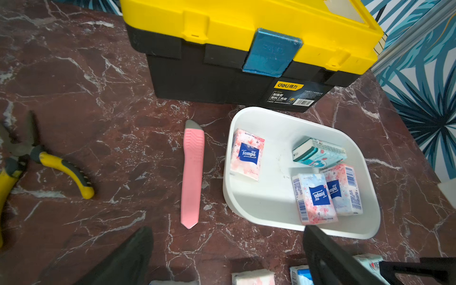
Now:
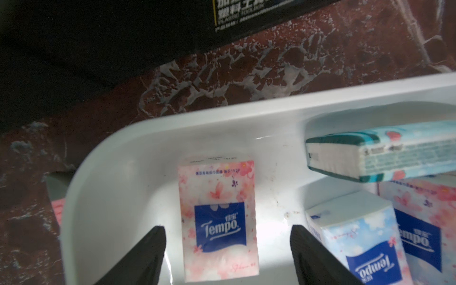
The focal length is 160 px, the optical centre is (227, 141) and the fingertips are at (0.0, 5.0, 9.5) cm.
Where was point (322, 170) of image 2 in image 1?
[299, 155]
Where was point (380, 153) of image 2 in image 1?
[316, 143]
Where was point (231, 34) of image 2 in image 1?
[269, 105]
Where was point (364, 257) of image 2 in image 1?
[315, 189]
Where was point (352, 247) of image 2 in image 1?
[311, 183]
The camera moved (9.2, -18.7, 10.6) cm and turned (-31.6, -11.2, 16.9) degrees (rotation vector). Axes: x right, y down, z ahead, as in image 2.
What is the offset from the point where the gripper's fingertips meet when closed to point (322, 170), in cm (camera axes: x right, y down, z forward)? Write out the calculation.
In image 1: (299, 155)
Lens distortion: small
Corrected for the turn = (299, 155) rotated by (31.6, 11.2, -16.9) degrees = (344, 21)
Parallax in y = 21 - 170 = -149 px
Pixels from centre = 21 - 141 = -120 px
Depth = (focal length × move down - pixels from centre × move ahead) / parallax = (160 × (-18.7) - (-120) × 10.6) / (-149) = (-2992 - (-1272)) / (-149) = -1720 / (-149) = 11.5 cm
Right of the camera ≈ 6.9 cm
Down from the camera ≈ 1.9 cm
From the fingertips = (right, down, depth) - fingertips = (6.9, 1.9, 11.5) - (0.0, 5.0, 9.5) = (6.9, -3.1, 2.0) cm
Between the fingers? no
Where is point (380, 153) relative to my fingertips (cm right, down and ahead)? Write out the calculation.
In image 1: (316, 143)
Lens distortion: small
Corrected for the turn = (316, 143) rotated by (31.6, 11.2, -16.9) degrees = (372, -9)
Parallax in y = -9 - 153 = -162 px
Pixels from centre = -9 - 141 = -150 px
Depth = (focal length × move down - pixels from centre × move ahead) / parallax = (160 × (-18.7) - (-150) × 10.6) / (-162) = (-2992 - (-1590)) / (-162) = -1402 / (-162) = 8.7 cm
Right of the camera = (x - centre x) × depth / focal length = (380 - 227) × 8.7 / 160 = 8.3 cm
Down from the camera = (y - centre y) × depth / focal length = (153 - 141) × 8.7 / 160 = 0.7 cm
From the fingertips = (right, down, depth) - fingertips = (8.3, 0.7, 8.7) - (0.0, 5.0, 9.5) = (8.3, -4.3, -0.8) cm
Between the fingers? no
